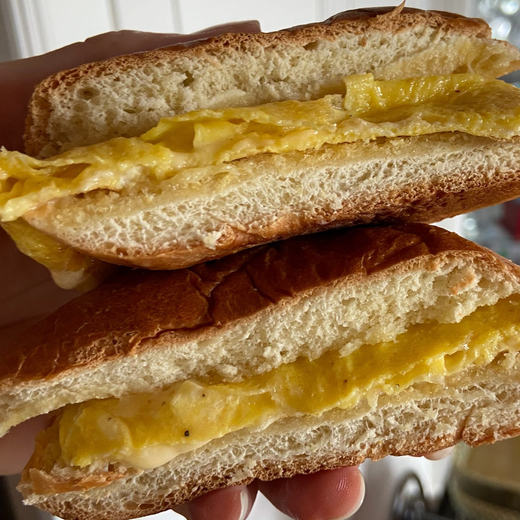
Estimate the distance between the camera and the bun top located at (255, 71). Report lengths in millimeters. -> I'd say 121 millimeters.
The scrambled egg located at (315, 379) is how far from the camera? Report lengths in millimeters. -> Maybe 124 millimeters.
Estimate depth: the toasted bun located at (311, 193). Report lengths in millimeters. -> Roughly 120 millimeters.
